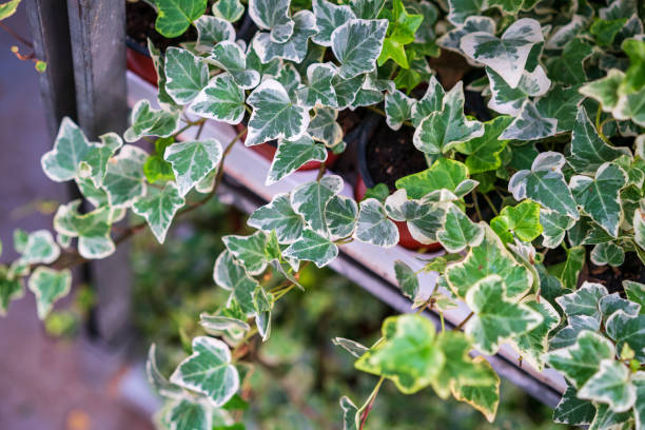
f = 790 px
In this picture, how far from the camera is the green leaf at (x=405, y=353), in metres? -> I'd say 0.457 metres.
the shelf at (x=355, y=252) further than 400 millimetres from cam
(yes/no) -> yes
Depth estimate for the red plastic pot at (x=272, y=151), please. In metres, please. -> Its depth is about 0.636 metres.
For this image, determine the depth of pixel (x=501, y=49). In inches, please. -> About 22.4 inches.
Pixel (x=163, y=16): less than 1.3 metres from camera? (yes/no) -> yes
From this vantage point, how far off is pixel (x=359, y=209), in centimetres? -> The camera is 57.2 centimetres from pixel (x=359, y=209).
